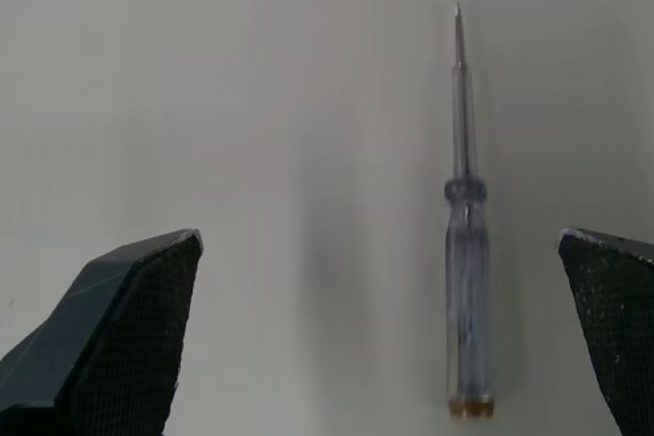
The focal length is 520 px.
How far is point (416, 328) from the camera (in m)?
0.157
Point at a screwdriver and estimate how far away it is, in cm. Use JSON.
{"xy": [467, 274], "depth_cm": 15.4}
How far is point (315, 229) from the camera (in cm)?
16.4
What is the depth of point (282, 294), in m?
0.158
